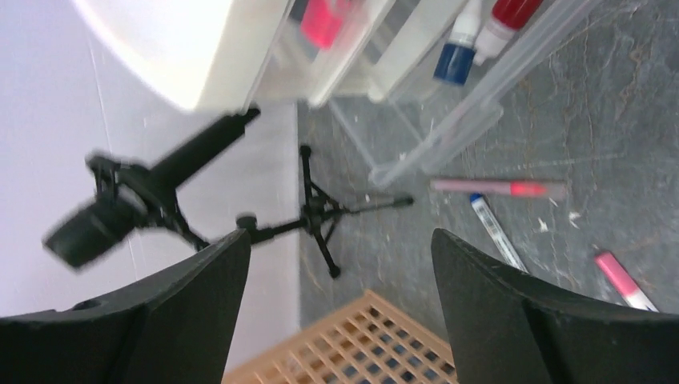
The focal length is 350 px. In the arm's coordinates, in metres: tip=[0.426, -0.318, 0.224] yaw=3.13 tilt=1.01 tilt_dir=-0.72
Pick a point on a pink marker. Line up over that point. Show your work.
Pink marker: pixel (625, 286)
Where the gripper would land: (541, 166)
Error right in the image ~ 0.070 m
Error up in the image ~ -0.074 m
Image right, in the arm's axes = (cos(yaw), sin(yaw)) = (cos(3.13), sin(3.13)) = (-1.000, 0.012)
Image up, in the arm's axes = (-sin(yaw), cos(yaw)) = (-0.012, -1.000)
Move = error right * image right + error up * image up = 0.070 * (-1.000, 0.012) + (-0.074) * (-0.012, -1.000) = (-0.069, 0.075) m
Goal = tip + move = (0.426, -0.318) + (-0.069, 0.075) = (0.357, -0.243) m
Distance to move = sqrt((-0.069)**2 + 0.075**2) = 0.102 m
Lined up to begin with (within 0.02 m)? 0.102 >= 0.02, so no
